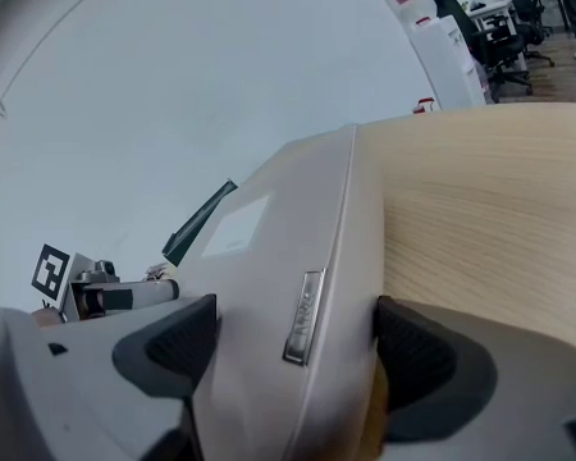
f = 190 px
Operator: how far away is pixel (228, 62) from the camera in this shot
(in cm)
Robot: 63.6
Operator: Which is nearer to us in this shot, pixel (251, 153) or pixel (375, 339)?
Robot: pixel (375, 339)
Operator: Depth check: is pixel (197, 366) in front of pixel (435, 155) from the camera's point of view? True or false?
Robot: true
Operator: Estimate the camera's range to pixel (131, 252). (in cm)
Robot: 80.1
